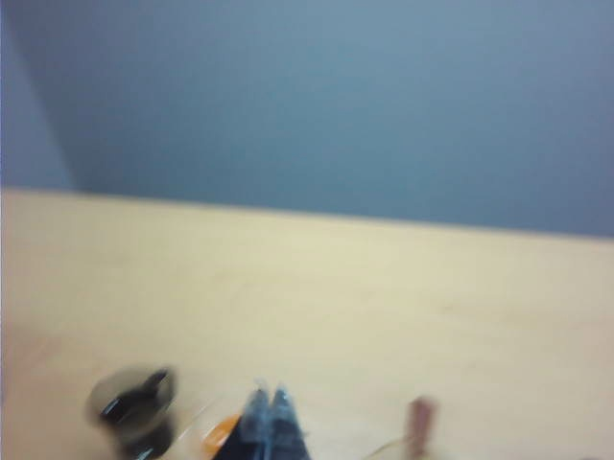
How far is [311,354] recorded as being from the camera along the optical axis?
1.523 ft

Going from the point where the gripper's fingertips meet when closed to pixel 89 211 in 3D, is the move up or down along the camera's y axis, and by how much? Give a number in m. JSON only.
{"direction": "up", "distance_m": 0.070}

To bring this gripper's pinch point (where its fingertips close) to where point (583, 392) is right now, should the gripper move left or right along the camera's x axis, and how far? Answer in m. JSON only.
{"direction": "right", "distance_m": 0.253}

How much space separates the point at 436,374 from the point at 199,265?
0.366 metres

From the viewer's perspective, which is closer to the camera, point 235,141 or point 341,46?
point 341,46

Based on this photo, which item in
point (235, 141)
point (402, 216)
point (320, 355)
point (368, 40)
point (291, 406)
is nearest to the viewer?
point (291, 406)

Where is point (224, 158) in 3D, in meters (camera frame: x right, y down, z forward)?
(-0.387, -0.310, 1.927)

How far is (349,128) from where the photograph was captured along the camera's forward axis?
4.947 feet

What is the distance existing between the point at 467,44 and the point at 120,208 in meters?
0.990

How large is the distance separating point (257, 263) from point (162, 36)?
153.3 cm

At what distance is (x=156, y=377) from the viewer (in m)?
0.395

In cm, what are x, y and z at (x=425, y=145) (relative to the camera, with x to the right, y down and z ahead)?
(36.3, -26.8, 140.2)

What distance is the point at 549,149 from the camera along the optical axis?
1238 mm

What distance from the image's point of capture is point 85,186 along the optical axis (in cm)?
266.2

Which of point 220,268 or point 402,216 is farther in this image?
point 402,216

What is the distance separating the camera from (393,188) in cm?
154.3

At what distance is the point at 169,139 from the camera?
208.2 centimetres

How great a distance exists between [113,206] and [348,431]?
0.662 meters

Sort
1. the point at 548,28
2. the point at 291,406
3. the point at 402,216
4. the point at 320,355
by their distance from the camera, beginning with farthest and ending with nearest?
the point at 402,216, the point at 548,28, the point at 320,355, the point at 291,406

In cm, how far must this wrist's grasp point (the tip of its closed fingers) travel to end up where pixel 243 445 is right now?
1.9

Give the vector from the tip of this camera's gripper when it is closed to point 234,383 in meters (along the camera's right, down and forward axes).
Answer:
(-0.069, 0.119, 0.344)

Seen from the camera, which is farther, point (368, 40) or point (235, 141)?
point (235, 141)

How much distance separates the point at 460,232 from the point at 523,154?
774mm

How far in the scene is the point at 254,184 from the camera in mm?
1901

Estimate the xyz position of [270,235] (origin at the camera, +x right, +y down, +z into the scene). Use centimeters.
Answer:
(-6.8, 1.1, 69.3)

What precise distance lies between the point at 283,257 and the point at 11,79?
2392mm

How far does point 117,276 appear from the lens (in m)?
0.633
